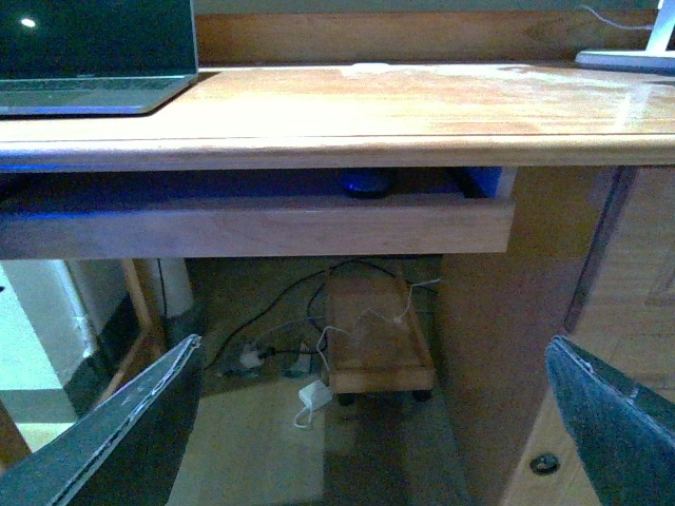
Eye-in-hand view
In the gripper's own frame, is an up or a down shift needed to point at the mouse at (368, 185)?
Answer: Down.
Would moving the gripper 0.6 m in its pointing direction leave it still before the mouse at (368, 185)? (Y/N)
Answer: N.
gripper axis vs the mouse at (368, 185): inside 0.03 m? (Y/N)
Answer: N.
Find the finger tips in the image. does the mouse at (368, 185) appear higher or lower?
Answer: Higher.
